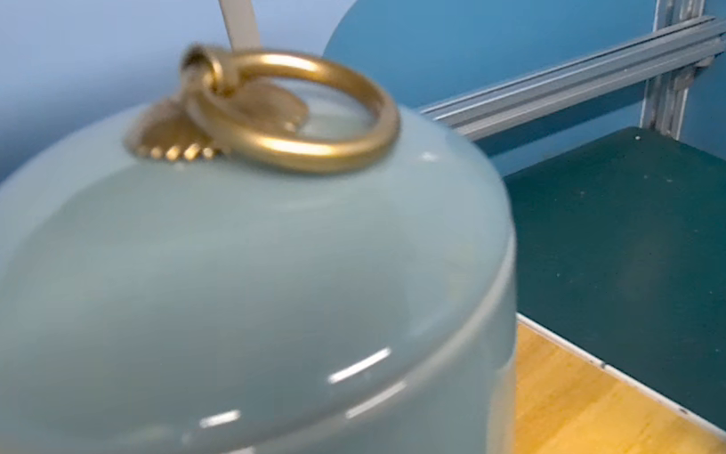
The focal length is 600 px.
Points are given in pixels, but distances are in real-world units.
Prompt: Now find how far the spot at (x=693, y=354) is from the spot at (x=622, y=55).
Response: about 292 mm

Prompt: Quick one: the spot at (x=686, y=173) or the spot at (x=709, y=326), which is farther out from the camera?
Response: the spot at (x=686, y=173)

Prompt: distance from camera to the spot at (x=693, y=354)?
Response: about 355 mm

Prompt: Please tell me the depth of the spot at (x=412, y=42) as seen from the camera.
Response: about 513 mm

